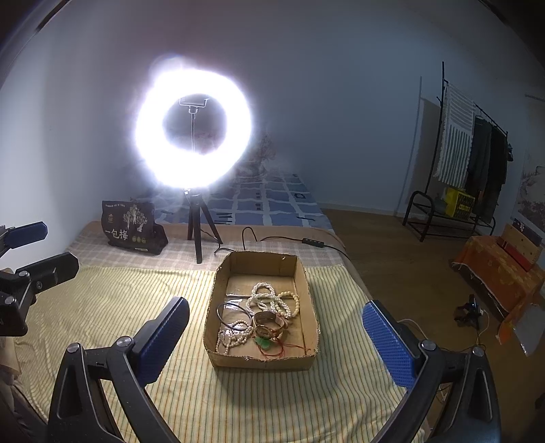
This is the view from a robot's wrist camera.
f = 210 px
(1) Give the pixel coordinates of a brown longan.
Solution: can't see any brown longan
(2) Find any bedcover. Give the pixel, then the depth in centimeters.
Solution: (112,307), 34.7 centimetres
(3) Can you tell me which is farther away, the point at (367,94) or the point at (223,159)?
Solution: point at (367,94)
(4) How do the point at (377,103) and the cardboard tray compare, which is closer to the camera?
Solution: cardboard tray
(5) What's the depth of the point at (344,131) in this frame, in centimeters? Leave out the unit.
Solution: 158.3
